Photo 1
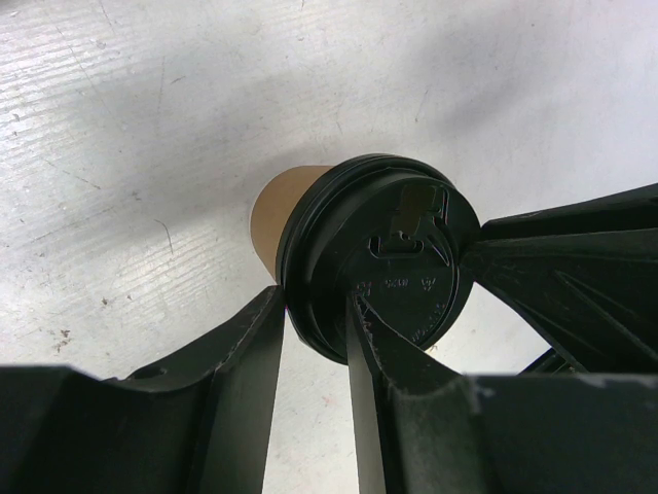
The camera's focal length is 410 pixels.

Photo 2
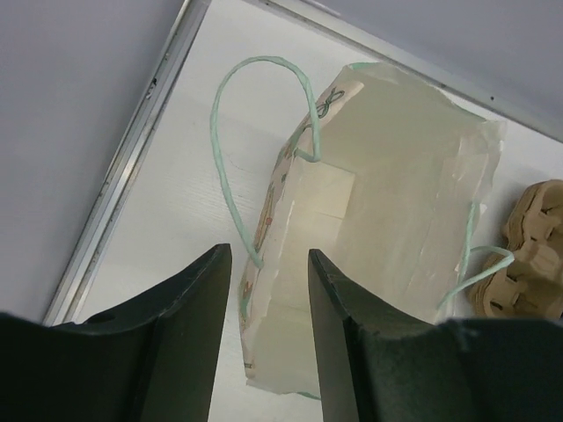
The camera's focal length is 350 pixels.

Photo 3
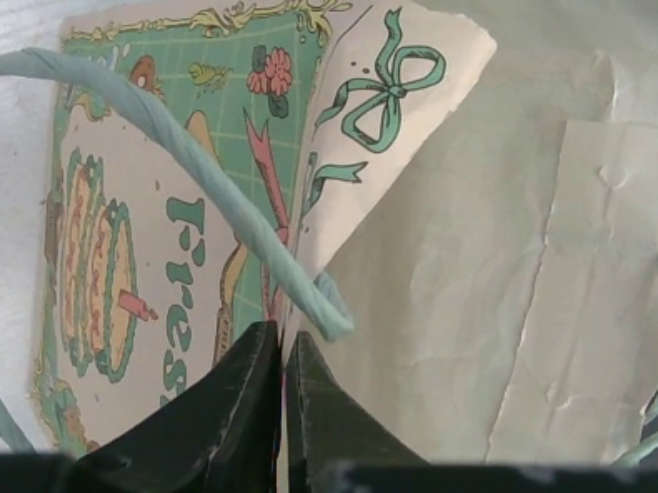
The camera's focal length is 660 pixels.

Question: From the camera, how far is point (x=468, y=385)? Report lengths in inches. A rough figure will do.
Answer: about 10 inches

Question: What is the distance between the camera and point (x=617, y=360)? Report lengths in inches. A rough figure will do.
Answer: about 9 inches

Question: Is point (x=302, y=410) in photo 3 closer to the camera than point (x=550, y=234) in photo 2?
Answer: yes

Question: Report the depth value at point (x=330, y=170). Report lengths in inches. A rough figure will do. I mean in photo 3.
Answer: about 5 inches

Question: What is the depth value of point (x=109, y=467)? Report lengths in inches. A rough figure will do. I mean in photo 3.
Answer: about 3 inches

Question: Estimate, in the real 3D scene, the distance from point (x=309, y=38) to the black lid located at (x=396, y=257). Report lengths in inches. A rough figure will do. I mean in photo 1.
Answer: about 5 inches

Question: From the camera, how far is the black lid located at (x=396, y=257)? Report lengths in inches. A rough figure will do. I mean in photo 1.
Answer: about 6 inches

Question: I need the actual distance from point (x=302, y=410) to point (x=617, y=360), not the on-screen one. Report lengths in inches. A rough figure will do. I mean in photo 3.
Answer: about 7 inches

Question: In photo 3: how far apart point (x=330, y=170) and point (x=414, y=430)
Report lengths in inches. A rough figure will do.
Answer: about 6 inches

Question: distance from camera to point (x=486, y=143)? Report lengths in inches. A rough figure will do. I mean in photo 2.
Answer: about 9 inches

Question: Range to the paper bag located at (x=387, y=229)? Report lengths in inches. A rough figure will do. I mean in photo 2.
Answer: about 14 inches

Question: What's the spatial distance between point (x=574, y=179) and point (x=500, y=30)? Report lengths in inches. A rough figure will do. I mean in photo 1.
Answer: about 6 inches

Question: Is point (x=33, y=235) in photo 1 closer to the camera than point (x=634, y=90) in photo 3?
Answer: yes

